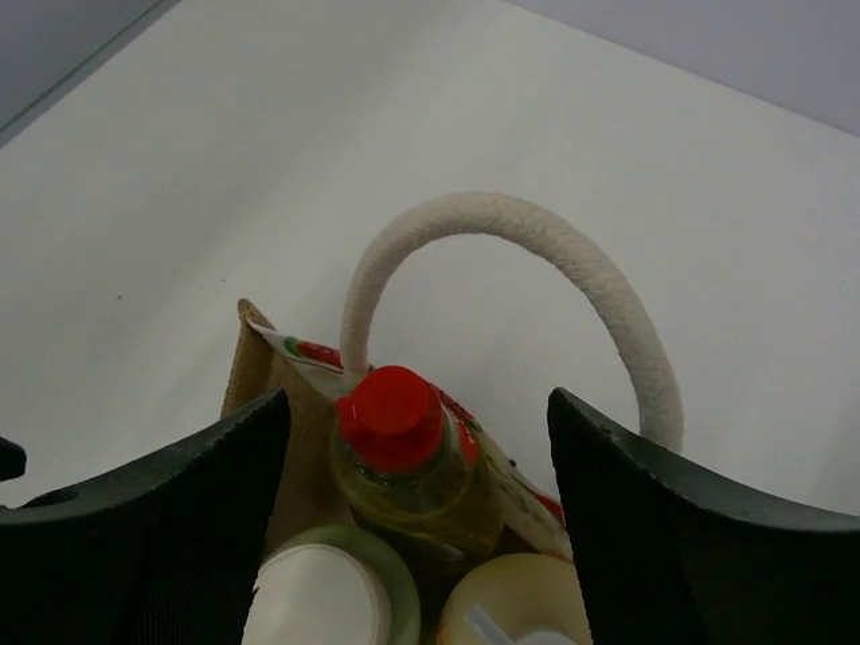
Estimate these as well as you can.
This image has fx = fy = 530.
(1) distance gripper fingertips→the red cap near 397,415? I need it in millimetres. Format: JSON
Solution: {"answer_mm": 8}
